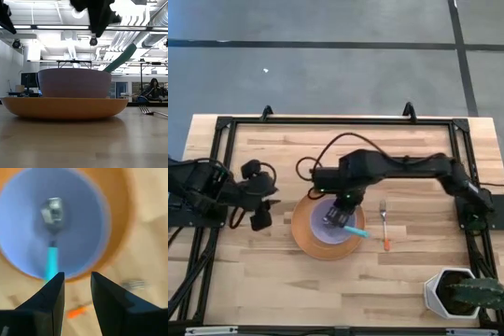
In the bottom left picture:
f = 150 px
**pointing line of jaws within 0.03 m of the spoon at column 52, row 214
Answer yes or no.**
No

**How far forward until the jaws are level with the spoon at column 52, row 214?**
15.6 cm

